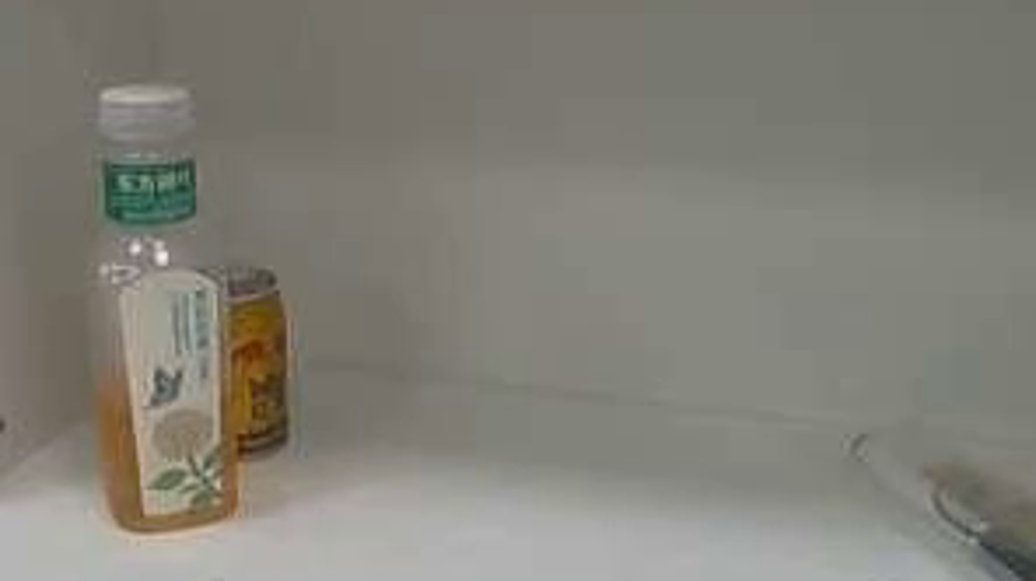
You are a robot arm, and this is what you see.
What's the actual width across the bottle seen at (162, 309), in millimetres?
Something like 58 mm.
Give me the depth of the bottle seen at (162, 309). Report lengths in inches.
Approximately 23.9 in.
